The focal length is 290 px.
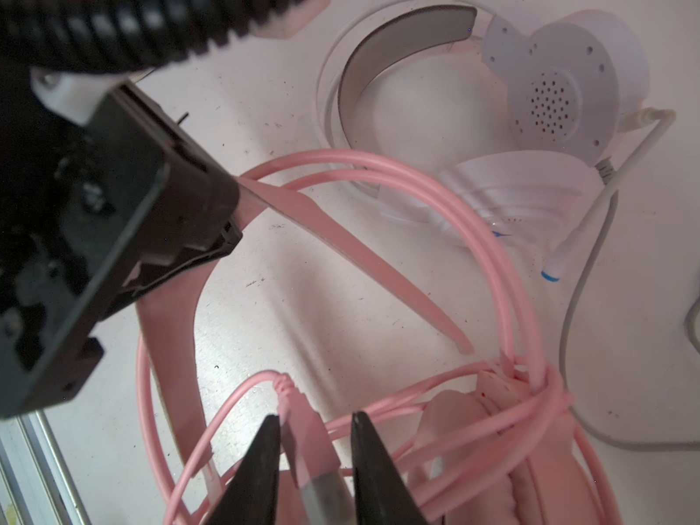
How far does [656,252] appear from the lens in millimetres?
278

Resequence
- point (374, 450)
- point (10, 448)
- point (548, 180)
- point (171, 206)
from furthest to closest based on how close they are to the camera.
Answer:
1. point (10, 448)
2. point (548, 180)
3. point (374, 450)
4. point (171, 206)

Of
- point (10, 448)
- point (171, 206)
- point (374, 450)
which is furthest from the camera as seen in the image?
point (10, 448)

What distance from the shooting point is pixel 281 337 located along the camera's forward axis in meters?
0.25

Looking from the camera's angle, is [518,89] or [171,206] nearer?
[171,206]

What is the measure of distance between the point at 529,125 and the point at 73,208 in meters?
0.30

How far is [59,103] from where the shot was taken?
5.1 cm

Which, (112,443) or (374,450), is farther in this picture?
(112,443)

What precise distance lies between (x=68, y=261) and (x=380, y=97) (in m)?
0.29

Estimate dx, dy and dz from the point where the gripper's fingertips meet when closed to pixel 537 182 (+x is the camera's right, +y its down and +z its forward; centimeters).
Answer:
(11.4, -9.1, 8.2)

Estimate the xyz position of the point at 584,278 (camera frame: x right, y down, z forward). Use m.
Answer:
(0.193, 0.012, 0.272)

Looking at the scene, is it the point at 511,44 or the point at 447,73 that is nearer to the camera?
the point at 511,44

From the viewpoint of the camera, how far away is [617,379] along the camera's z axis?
26.2 centimetres

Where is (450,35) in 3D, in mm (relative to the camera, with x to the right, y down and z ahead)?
(86, -186, 269)

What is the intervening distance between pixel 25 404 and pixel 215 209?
0.06 m

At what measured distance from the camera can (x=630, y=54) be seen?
0.19 m

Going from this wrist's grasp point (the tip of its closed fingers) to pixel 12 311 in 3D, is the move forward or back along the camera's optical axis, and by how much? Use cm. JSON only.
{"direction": "back", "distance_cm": 3.7}

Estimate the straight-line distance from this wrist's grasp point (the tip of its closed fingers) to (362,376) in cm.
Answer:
16.4

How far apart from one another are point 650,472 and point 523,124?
0.893 feet

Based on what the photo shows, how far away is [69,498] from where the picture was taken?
0.739 ft

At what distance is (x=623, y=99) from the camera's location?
0.631 ft

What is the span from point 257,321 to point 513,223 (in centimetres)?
20.5

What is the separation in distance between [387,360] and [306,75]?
0.26 meters

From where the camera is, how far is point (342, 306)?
0.847ft

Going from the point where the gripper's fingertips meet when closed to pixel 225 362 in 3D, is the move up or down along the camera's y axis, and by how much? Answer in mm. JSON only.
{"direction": "down", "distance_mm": 32}

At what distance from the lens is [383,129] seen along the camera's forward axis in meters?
0.28

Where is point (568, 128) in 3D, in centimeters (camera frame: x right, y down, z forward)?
(15.2, -8.9, 22.8)
